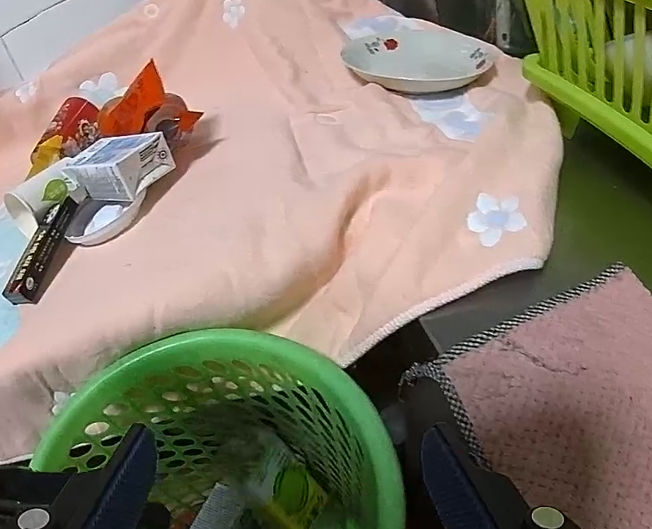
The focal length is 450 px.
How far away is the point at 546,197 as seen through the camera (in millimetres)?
285

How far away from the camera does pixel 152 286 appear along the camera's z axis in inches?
12.77

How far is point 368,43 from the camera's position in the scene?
55.0 cm

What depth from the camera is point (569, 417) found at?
196mm

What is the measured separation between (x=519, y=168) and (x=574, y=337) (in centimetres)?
13.8

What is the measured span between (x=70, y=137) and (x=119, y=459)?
56.8cm

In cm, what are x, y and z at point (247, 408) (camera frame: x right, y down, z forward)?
(-6.6, 12.2, 36.6)

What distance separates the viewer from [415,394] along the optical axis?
28.2cm

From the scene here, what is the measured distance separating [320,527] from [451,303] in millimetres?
299

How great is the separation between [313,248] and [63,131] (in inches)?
16.91

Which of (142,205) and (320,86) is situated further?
(320,86)

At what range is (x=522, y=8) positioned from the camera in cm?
51.6

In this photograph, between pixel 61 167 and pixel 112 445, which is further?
pixel 61 167

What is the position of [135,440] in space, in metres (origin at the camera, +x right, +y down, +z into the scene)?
(-0.047, 0.043, 0.099)

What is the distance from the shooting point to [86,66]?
1.960 feet

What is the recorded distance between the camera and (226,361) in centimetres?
33.0

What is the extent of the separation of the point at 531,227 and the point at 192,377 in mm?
273

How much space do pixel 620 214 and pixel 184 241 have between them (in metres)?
0.348

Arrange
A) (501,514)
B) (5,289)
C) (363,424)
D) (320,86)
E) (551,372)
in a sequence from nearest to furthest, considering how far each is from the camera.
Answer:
1. (501,514)
2. (551,372)
3. (363,424)
4. (5,289)
5. (320,86)

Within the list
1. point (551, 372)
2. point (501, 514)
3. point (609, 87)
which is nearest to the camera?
point (501, 514)

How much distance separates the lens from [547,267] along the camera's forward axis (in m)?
0.269

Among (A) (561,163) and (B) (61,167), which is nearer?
(A) (561,163)

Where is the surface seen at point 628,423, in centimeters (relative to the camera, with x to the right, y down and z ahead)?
(15.8, 7.5, 18.4)
